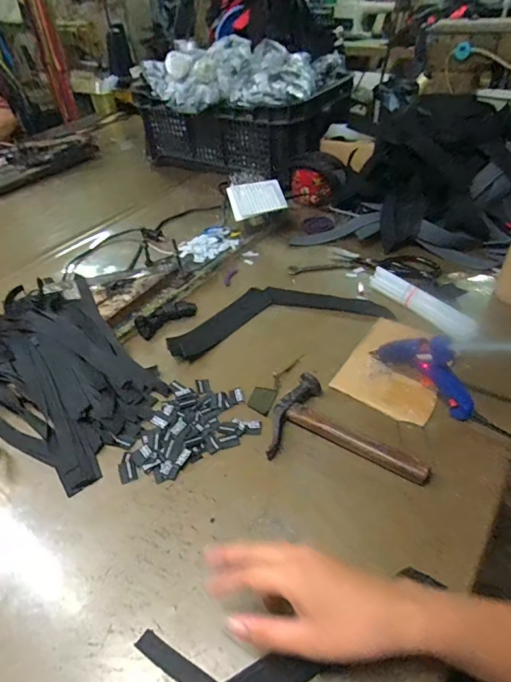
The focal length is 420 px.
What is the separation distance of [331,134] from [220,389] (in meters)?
0.789

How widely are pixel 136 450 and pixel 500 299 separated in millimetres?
614

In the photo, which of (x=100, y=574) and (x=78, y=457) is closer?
(x=100, y=574)

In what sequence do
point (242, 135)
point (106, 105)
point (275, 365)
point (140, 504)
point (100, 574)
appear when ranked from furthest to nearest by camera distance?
point (106, 105) > point (242, 135) > point (275, 365) > point (140, 504) > point (100, 574)

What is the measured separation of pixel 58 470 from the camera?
50.0 cm

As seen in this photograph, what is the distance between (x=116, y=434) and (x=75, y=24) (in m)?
2.492

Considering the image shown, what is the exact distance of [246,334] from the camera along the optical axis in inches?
25.48

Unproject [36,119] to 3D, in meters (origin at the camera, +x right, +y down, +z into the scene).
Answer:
(-0.993, -1.002, 1.917)

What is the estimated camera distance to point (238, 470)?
1.614 ft

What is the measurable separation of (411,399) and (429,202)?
469 mm

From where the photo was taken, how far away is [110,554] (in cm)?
43.1

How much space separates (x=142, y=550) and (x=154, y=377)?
23.3cm

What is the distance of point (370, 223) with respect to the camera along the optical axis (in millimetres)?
825

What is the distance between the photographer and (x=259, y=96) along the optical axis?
94.2cm

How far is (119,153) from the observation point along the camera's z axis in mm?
1396

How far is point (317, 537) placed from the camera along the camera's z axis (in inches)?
17.32

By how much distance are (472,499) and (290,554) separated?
0.241 meters

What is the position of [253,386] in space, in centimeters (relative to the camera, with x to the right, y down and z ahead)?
(-0.3, 6.3, 58.4)

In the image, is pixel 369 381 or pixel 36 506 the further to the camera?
pixel 369 381

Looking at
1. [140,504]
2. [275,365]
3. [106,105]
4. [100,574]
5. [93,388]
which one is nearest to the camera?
[100,574]

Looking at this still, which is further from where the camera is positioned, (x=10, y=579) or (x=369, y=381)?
(x=369, y=381)

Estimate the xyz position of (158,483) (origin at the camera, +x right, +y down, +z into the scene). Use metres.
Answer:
(-0.111, 0.162, 0.484)

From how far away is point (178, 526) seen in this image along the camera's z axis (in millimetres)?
448
